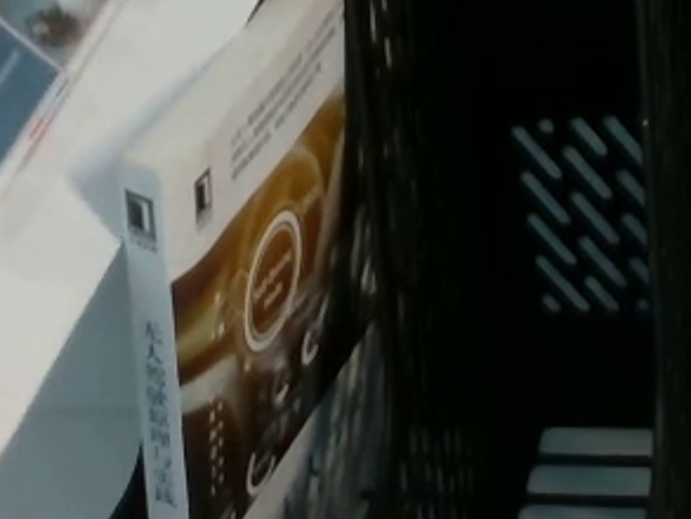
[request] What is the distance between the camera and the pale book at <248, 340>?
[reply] Approximately 37 centimetres
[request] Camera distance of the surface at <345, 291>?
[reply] Approximately 43 centimetres
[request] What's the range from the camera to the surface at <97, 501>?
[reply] Approximately 58 centimetres
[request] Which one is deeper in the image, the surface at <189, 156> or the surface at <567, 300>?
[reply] The surface at <567, 300>
